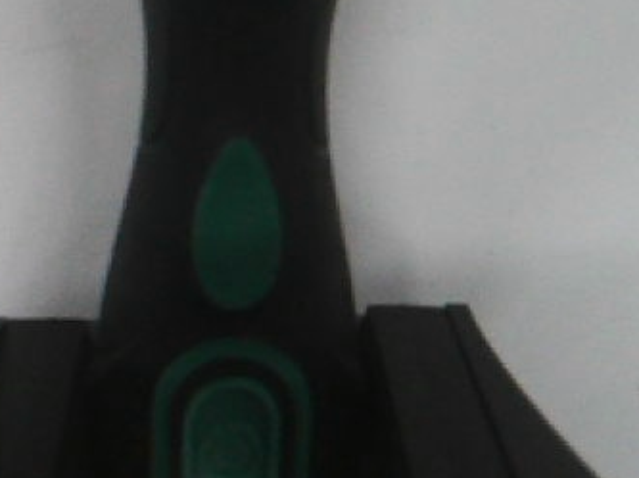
In the depth comparison of point column 453, row 146 and point column 304, row 413, the closer one is point column 304, row 413.
The direct distance between point column 304, row 413 and point column 593, row 256 works out to 6.0 centimetres.
Point column 304, row 83 appears at a camera distance of 9.8 centimetres.
The distance of point column 453, row 146 from point column 304, row 83 is about 4.1 centimetres.
Point column 593, row 256 lies at roughly 14.1 centimetres from the camera.
The distance between the camera and point column 219, row 477 comes out to 9.8 centimetres.
Looking at point column 332, row 187 and point column 455, row 183, the camera sits closer to point column 332, row 187.
